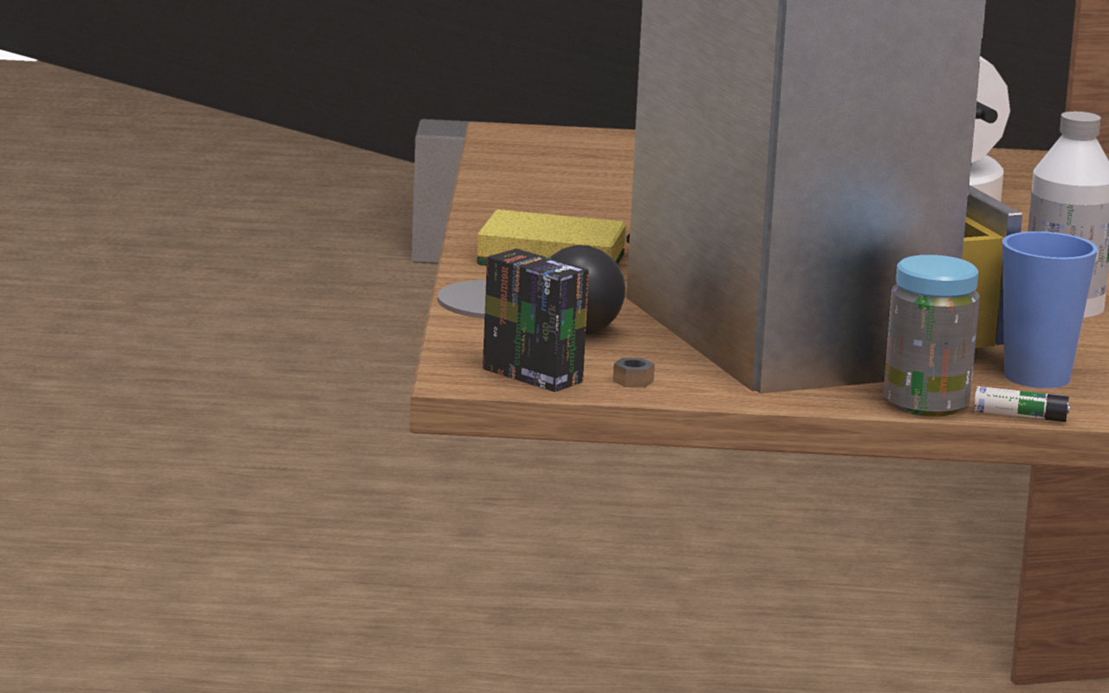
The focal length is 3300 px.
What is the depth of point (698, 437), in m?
2.317
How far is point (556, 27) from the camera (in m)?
6.119
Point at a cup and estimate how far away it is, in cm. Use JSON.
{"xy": [1044, 305], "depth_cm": 236.1}
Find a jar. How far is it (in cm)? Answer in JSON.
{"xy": [931, 335], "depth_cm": 229.2}
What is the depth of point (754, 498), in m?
4.767
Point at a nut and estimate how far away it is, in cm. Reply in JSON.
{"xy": [633, 372], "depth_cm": 234.4}
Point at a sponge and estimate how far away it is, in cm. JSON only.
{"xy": [548, 234], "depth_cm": 260.7}
